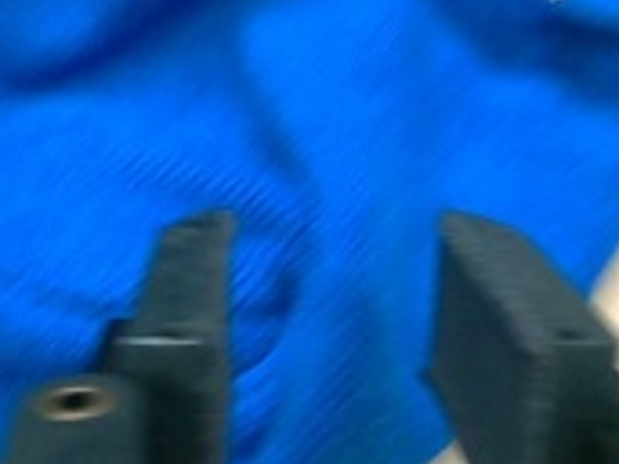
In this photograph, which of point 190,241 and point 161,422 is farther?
point 190,241

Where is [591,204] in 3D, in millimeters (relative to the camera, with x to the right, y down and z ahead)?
(62, -6, 177)

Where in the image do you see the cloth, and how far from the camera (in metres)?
(226,117), 0.188 metres

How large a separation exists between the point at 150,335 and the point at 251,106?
0.120 metres

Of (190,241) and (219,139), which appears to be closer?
(190,241)

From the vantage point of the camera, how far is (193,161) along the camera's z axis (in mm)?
180

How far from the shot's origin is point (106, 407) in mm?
66

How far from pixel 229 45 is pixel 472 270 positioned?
0.414 ft

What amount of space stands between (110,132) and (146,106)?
1.1cm

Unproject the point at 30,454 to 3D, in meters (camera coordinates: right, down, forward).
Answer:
(-0.021, 0.017, 0.059)

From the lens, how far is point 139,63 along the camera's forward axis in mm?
195

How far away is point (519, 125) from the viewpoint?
0.191 metres

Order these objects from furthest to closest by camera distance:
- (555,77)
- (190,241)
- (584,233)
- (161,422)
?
(555,77) → (584,233) → (190,241) → (161,422)

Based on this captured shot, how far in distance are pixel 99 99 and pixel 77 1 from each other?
2.4cm

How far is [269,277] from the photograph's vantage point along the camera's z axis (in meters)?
0.165

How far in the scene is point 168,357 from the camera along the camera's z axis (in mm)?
71

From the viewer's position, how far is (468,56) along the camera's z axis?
0.656 feet

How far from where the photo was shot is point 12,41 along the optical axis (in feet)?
0.608
